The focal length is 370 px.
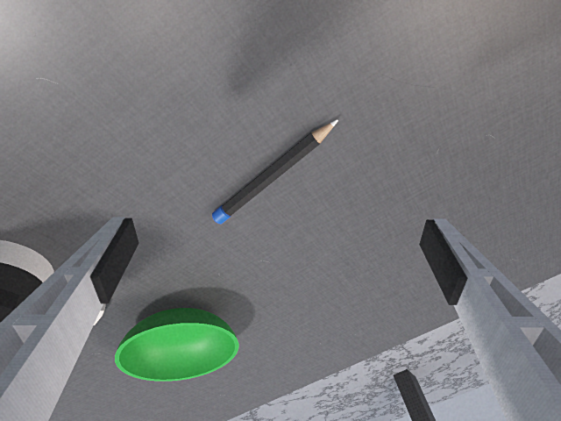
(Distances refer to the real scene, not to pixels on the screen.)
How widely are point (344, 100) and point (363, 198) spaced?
0.07 m

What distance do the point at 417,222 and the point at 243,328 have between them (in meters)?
0.17

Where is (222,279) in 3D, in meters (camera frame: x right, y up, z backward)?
(-0.043, -0.051, -0.269)

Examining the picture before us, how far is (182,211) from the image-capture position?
0.22 m

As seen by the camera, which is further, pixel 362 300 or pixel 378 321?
pixel 378 321

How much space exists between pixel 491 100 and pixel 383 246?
0.12 m

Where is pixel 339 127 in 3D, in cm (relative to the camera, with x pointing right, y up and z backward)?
(3.2, 4.5, -19.8)

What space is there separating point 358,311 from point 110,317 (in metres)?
0.21

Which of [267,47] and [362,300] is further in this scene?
[362,300]

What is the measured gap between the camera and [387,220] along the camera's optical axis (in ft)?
0.85

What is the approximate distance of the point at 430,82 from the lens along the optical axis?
0.19 metres

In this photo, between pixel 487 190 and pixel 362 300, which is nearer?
pixel 487 190

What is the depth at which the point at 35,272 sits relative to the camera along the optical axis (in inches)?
8.21

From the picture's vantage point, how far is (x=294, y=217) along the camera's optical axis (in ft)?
0.78

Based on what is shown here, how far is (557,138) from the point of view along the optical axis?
0.24 meters

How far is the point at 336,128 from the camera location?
19.8 centimetres

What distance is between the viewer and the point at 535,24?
0.588 ft
